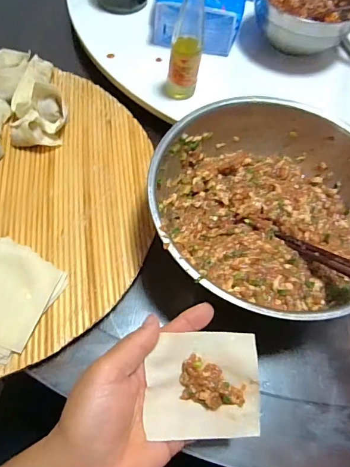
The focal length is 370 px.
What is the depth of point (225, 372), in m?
0.27
